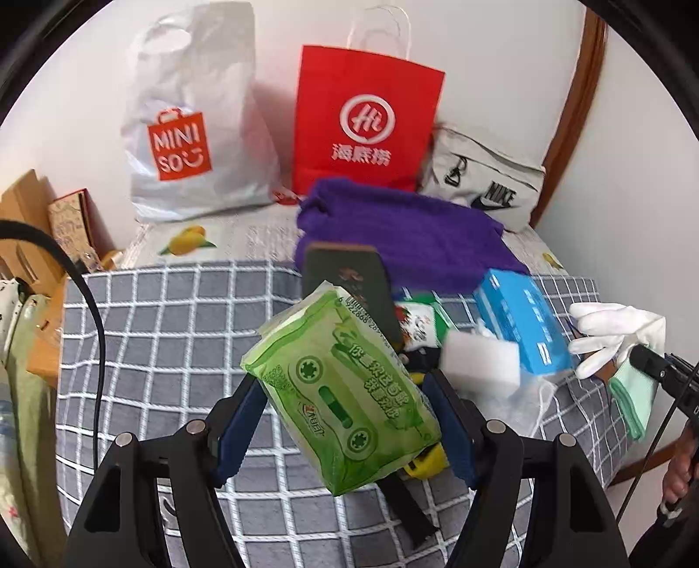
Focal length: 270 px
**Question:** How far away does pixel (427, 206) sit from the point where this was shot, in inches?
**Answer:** Depth: 18 in.

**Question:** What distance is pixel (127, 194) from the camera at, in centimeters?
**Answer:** Somewhere near 45 cm.

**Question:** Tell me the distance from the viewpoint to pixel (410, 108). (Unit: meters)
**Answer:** That's 0.34 m.

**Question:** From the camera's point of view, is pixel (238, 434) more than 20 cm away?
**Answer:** no

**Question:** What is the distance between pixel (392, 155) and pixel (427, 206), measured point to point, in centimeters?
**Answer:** About 12 cm, straight-line.

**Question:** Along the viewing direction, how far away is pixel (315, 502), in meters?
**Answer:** Roughly 0.17 m.

